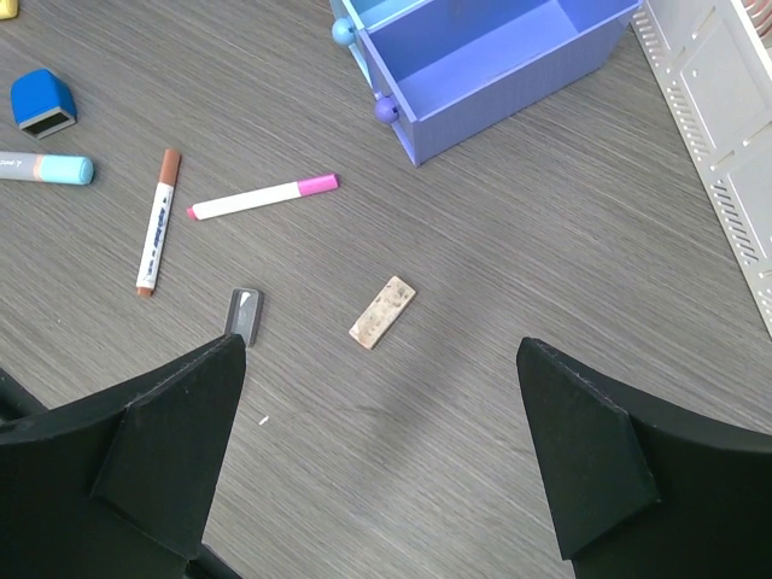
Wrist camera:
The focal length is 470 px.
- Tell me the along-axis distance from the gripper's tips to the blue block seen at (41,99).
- 29.5 cm
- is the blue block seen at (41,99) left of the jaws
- yep
